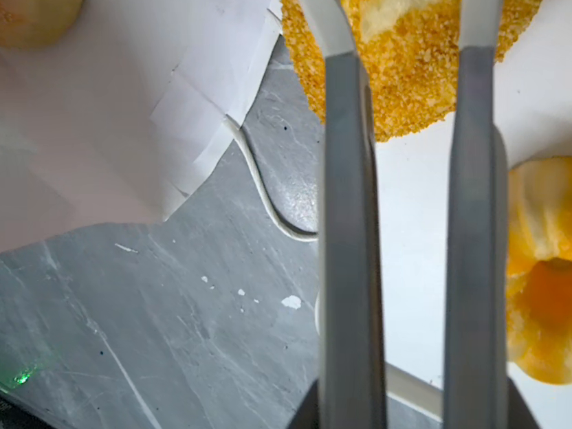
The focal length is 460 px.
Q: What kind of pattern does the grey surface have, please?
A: Marble-like with pale veins
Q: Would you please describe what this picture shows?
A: Two grey gripper fingers reach over a grey surface with bread-like items, white sheet-like material and a thin white cable.
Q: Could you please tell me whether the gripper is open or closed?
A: The gripper is open, with a gap between its two fingers.
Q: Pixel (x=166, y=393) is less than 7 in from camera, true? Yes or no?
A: no
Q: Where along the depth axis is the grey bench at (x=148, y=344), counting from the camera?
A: approx. 15.3 in
